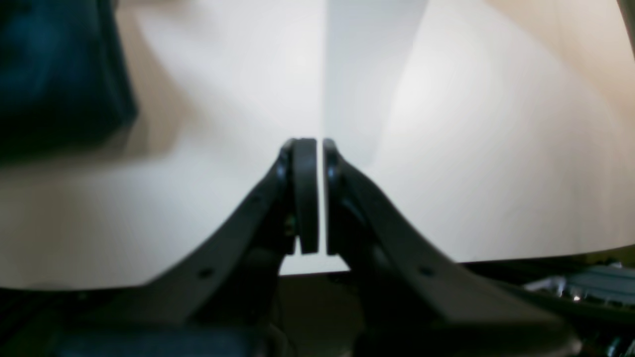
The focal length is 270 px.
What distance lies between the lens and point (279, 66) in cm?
23.0

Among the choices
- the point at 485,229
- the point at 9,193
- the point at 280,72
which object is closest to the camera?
the point at 9,193

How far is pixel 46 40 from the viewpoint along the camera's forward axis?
0.165m

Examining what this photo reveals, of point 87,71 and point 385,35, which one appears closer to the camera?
point 87,71

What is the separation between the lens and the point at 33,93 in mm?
161

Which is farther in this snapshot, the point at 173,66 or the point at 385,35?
the point at 385,35

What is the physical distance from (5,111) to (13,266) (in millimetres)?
90

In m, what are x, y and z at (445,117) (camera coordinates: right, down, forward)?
(0.145, -0.070, 0.311)

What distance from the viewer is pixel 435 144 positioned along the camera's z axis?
0.988 ft

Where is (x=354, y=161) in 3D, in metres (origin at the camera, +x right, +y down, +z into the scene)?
(0.034, -0.016, 0.255)

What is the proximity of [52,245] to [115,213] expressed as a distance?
0.036 m

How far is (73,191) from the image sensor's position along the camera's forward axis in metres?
0.167

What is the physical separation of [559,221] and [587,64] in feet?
0.988

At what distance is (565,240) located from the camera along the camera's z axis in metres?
0.410

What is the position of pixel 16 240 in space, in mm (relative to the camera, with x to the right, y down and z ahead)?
(-175, 36, 155)

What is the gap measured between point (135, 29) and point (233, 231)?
196 mm

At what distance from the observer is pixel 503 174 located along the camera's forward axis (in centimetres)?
35.0

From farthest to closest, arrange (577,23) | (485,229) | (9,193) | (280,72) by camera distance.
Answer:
(577,23)
(485,229)
(280,72)
(9,193)

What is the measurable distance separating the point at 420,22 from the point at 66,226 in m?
0.367

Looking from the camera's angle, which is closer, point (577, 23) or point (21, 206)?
point (21, 206)

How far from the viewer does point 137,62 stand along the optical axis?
0.186m

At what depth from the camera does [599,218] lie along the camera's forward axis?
462 mm

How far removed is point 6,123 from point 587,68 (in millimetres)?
752
